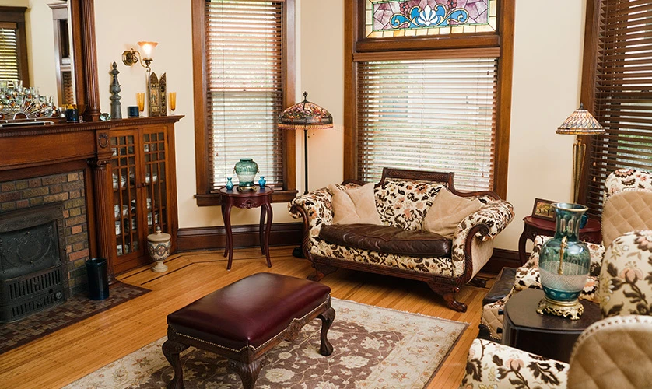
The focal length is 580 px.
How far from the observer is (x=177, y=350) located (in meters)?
3.11

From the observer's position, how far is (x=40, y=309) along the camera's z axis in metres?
4.36

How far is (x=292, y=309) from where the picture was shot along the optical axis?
10.6ft

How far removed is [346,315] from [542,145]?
2239mm

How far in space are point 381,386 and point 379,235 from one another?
166cm

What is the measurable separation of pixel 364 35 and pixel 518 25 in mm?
1494

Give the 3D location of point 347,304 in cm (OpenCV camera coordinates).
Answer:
(17, 85, 454)

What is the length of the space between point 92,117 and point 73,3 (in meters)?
0.90

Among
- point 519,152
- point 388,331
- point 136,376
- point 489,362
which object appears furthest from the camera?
point 519,152

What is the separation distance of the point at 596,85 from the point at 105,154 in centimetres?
397

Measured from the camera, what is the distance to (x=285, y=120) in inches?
218

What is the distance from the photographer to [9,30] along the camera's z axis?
4195 millimetres

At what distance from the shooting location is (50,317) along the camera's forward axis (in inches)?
168

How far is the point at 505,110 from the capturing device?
5.09 m

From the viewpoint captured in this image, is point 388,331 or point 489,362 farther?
point 388,331

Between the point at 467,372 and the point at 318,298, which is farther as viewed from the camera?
the point at 318,298

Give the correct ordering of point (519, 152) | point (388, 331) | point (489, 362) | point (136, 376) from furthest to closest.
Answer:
point (519, 152) > point (388, 331) > point (136, 376) > point (489, 362)

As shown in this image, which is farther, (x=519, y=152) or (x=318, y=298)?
(x=519, y=152)

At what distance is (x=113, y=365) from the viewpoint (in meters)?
3.52

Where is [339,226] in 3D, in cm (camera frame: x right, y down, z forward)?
(12, 28, 500)

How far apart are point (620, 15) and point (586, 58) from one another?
1.36ft

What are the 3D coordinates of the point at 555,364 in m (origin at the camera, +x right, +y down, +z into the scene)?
(0.79, 0.58, 2.00)

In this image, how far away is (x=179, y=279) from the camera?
5137 millimetres
